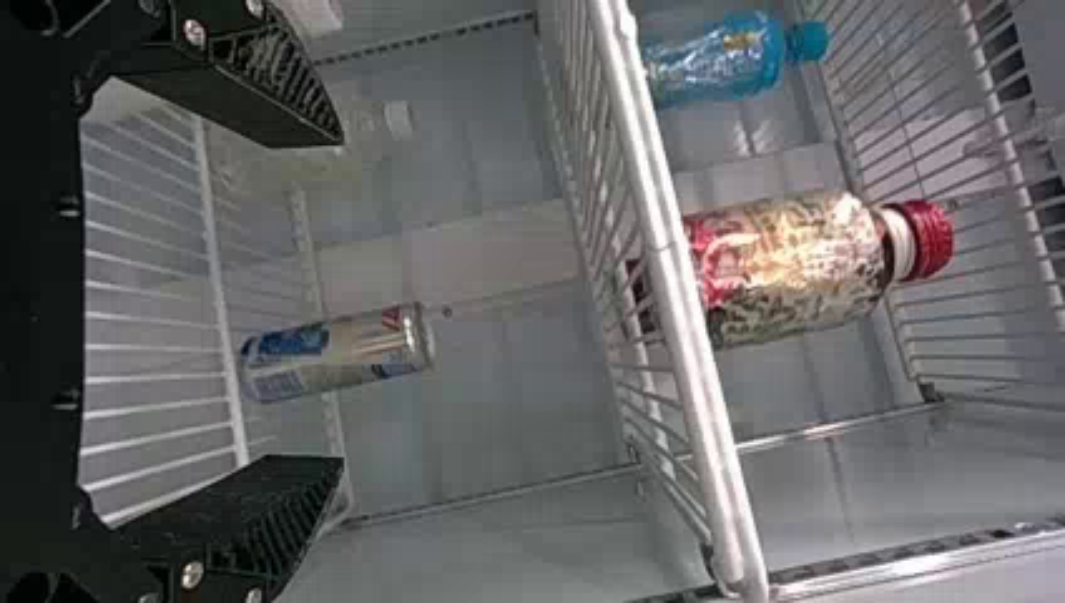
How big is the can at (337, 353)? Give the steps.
True size ≈ 13.7 cm
Endpoints: (243, 373), (429, 335)
Size in the image = √((429 - 243)² + (373 - 335)²) = 190 px
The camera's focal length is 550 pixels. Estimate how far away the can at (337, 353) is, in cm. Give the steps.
Depth = focal length × true size / size in the image = 550 × 13.7 / 190 = 39.7 cm
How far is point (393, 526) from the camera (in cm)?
48.7
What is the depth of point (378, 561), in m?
0.381
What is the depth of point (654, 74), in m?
0.409
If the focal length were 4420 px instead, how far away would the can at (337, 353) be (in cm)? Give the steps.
Depth = focal length × true size / size in the image = 4420 × 13.7 / 190 = 318.7 cm
